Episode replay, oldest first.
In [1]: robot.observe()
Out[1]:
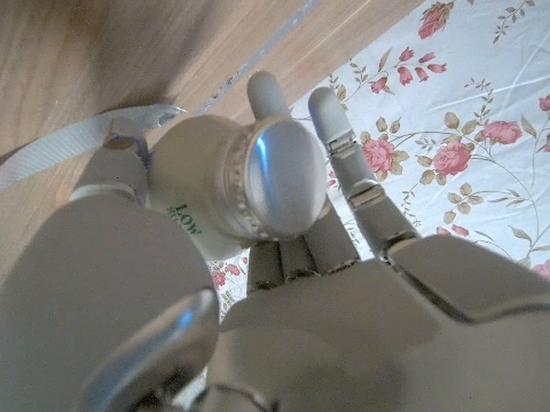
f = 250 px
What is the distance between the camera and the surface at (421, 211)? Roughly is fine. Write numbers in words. forty-eight centimetres
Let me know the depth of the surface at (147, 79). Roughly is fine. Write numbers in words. twenty centimetres
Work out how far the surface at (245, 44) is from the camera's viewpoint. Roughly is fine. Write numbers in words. twenty-four centimetres
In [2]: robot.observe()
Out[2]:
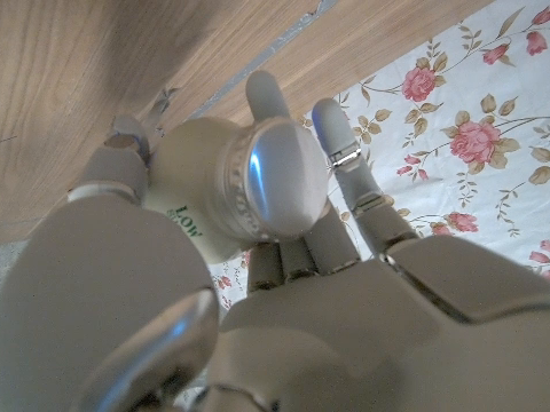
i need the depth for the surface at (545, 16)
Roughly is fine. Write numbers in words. thirty-seven centimetres
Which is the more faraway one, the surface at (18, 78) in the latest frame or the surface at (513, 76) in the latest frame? the surface at (513, 76) in the latest frame
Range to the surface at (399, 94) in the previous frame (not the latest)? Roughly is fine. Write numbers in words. forty-five centimetres
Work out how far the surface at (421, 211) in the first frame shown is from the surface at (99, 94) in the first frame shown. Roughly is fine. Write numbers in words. forty-nine centimetres
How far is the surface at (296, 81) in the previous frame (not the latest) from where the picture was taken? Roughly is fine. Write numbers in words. forty-two centimetres
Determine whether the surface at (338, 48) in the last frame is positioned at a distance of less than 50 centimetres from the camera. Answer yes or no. yes
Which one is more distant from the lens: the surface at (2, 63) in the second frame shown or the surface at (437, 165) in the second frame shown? the surface at (437, 165) in the second frame shown
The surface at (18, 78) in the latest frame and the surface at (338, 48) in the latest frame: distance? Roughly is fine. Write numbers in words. thirty-four centimetres
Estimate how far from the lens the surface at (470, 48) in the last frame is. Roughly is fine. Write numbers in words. forty-one centimetres
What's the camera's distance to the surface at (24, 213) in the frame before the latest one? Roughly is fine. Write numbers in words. twenty-eight centimetres
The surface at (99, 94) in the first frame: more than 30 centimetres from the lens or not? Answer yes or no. no
